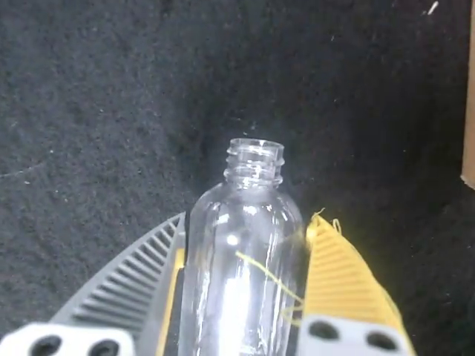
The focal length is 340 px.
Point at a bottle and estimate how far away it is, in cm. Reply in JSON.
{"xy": [233, 303], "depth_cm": 11.0}
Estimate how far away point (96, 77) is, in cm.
12.8
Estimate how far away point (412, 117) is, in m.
0.135
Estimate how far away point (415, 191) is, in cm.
14.8
